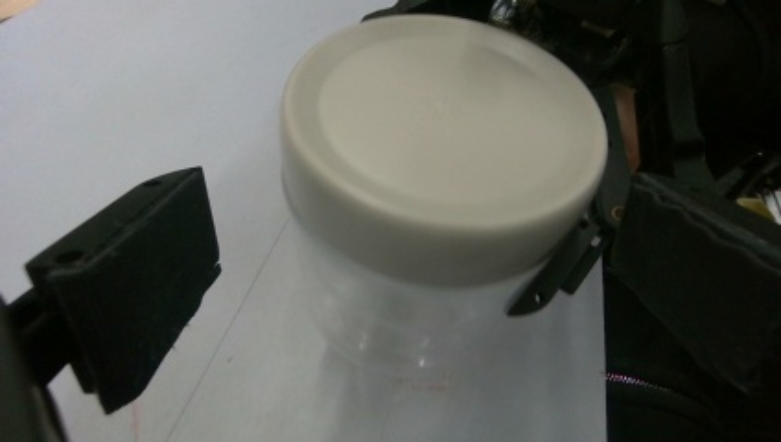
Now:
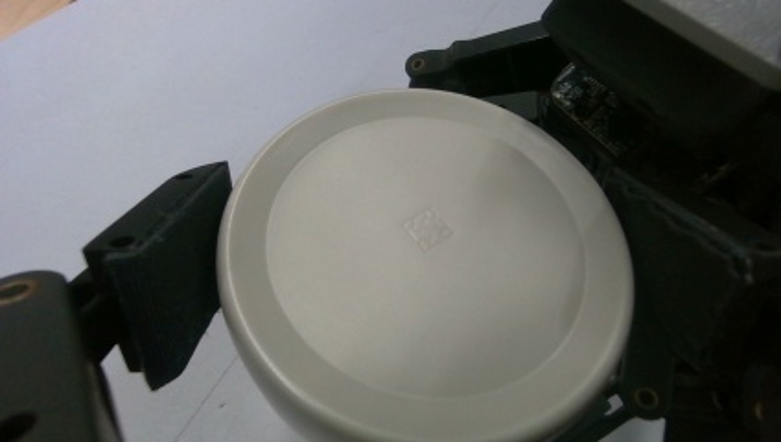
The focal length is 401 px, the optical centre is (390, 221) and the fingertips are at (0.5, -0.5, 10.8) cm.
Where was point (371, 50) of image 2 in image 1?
[307, 46]
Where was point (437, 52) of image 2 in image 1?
[386, 10]
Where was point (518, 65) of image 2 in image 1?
[451, 3]
